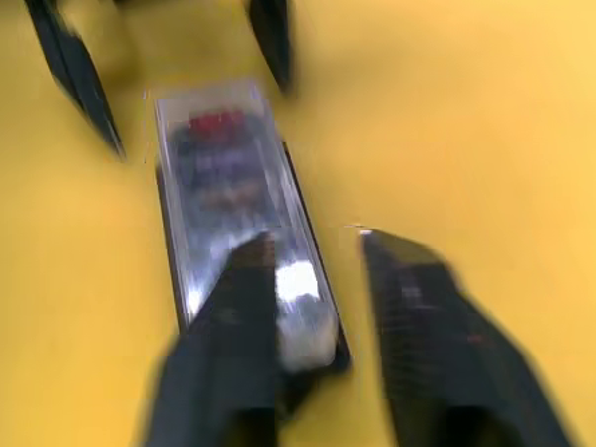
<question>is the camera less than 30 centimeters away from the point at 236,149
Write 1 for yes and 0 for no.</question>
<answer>1</answer>
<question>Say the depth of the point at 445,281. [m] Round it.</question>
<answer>0.08 meters</answer>
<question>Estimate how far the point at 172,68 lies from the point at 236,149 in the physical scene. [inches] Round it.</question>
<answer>3 inches</answer>
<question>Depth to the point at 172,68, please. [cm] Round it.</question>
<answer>23 centimeters</answer>
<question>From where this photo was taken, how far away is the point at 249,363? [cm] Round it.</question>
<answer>7 centimeters</answer>
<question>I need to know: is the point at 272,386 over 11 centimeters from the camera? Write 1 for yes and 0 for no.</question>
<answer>0</answer>
